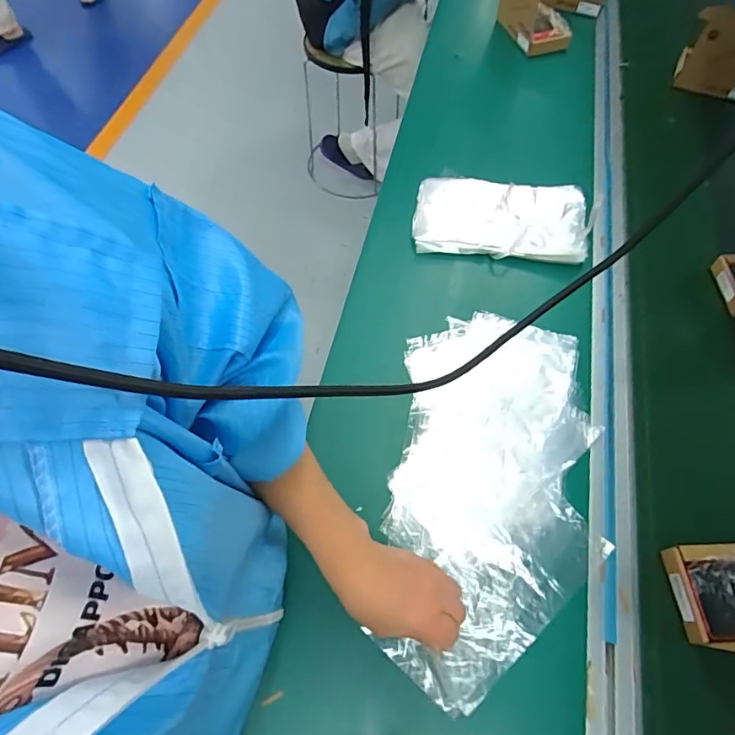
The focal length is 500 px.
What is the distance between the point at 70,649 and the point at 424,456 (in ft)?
1.268

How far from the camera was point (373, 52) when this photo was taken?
1.349m

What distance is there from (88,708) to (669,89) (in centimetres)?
111.3

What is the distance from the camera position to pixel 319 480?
1.308 feet

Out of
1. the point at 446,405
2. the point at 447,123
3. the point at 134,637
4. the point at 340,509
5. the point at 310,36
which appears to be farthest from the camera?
the point at 310,36

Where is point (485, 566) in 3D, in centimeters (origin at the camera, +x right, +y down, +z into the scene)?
(11.0, 18.7, 46.5)

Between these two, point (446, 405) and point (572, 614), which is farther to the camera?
point (446, 405)

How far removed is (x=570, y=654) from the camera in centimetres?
43.9

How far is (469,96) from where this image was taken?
90.0 cm

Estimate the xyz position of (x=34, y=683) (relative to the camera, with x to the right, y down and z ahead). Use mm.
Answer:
(-106, 100, 157)

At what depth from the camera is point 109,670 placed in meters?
0.177

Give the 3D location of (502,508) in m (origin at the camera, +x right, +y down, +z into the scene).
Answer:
(0.133, 0.139, 0.490)

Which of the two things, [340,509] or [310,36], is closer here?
[340,509]

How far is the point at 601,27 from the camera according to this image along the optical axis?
0.888 meters

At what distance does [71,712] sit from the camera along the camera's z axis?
0.157 m

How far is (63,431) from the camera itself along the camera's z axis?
6.18 inches

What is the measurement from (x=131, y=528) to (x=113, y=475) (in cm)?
1.8

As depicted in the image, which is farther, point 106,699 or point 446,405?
point 446,405

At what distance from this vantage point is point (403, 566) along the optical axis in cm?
40.9

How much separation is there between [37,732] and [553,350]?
552mm

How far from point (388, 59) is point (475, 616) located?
1.386 meters

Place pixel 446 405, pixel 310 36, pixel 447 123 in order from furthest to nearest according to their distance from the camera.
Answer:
pixel 310 36, pixel 447 123, pixel 446 405

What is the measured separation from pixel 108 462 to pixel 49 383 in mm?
31
